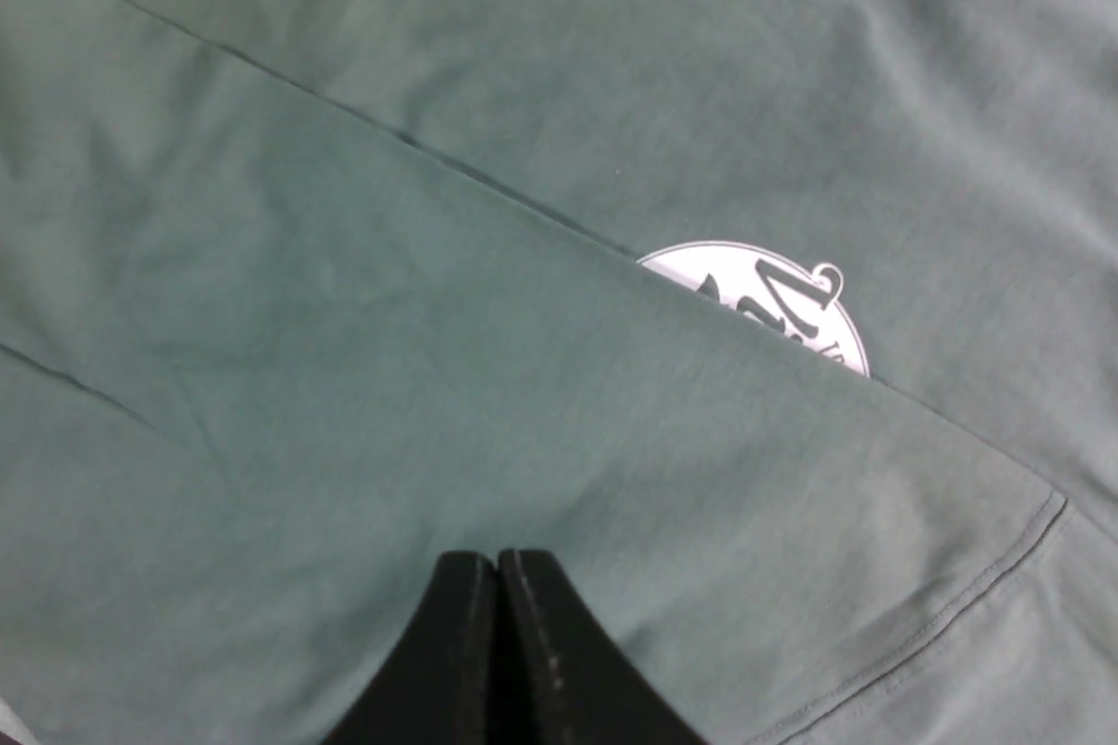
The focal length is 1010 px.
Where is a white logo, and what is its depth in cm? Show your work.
Position in the image: (764, 301)
Edge pixels: (753, 318), (784, 256)
Size in the image = √((784 − 753)² + (318 − 256)²) = 69 px
True size ≈ 1.8 cm
Depth = focal length × true size ÷ size in the image = 1010 × 1.8 ÷ 69 = 26.3 cm
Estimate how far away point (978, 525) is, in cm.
26.6
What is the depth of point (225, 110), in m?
0.272
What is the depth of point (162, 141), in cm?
27.2
